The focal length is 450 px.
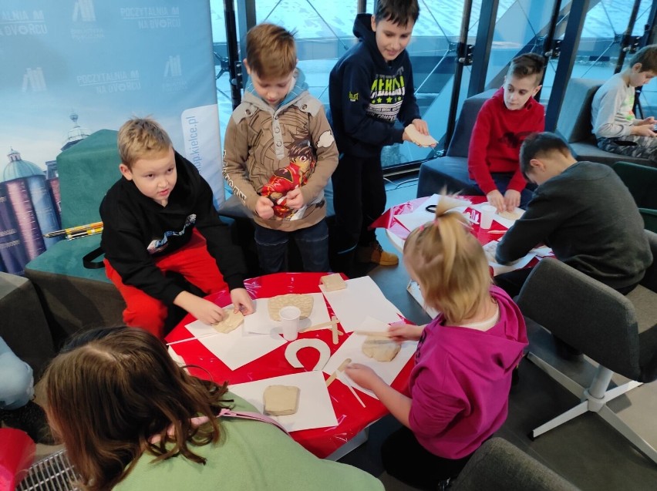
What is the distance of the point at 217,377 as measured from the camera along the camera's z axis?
4.56 ft

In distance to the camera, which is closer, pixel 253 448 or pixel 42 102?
pixel 253 448

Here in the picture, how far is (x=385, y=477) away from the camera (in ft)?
5.96

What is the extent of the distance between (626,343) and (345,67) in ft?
6.21

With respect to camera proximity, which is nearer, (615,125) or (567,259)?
(567,259)

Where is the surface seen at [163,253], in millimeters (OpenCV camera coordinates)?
(-776, 36, 2119)

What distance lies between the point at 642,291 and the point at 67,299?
2.84 meters

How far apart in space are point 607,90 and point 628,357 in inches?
124

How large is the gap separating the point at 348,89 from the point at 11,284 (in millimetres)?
1988

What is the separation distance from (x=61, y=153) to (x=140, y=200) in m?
0.98

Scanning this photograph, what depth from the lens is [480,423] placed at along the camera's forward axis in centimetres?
126

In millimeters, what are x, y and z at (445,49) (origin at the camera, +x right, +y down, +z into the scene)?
(1268, -2126, 4883)

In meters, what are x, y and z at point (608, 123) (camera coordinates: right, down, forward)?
(2.43, -1.06, 3.90)

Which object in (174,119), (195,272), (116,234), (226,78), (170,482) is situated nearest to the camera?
(170,482)

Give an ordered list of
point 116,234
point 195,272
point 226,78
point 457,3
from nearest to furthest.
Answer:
point 116,234, point 195,272, point 226,78, point 457,3

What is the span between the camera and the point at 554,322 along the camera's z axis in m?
1.84

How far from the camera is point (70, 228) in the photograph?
253 cm

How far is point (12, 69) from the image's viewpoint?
2.26 m

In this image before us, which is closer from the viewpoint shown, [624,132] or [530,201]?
[530,201]

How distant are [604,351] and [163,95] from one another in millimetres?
2739

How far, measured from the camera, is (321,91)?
171 inches

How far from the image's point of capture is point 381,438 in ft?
6.47

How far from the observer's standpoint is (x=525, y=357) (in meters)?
2.42
